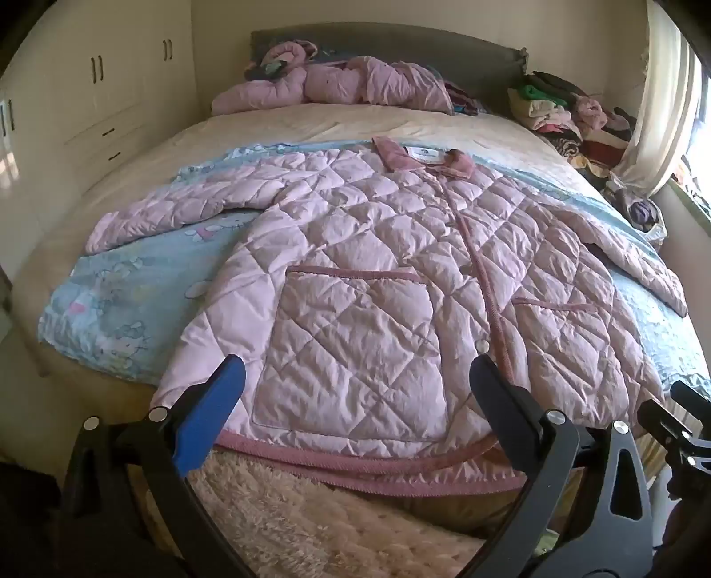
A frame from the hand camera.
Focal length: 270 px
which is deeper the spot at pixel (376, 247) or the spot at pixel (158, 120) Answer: The spot at pixel (158, 120)
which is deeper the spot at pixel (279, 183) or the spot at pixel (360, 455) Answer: The spot at pixel (279, 183)
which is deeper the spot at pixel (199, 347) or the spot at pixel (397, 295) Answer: The spot at pixel (397, 295)
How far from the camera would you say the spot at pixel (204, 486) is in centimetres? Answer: 11.5 cm
